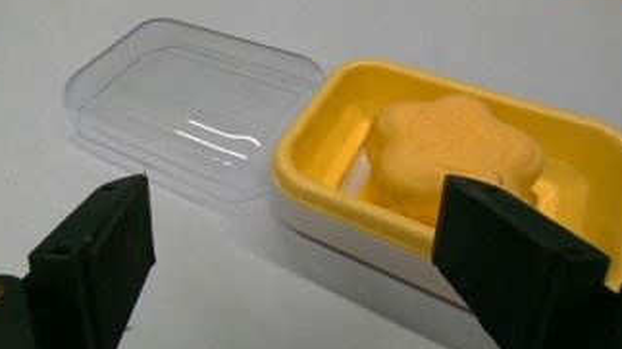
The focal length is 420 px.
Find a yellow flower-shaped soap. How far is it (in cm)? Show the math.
Pixel: (436, 139)
Edges: (373, 169), (537, 146)
Size in the image = sqrt((537 - 373)^2 + (169 - 146)^2) = 166 px
Physical size ≈ 6.1 cm
Depth = focal length * physical size / size in the image = 420 * 6.1 / 166 = 15.4 cm
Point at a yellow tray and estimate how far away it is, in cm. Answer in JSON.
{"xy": [590, 186], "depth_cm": 17.4}
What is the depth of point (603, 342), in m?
0.062
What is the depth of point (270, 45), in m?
0.281
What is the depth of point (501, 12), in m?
0.294
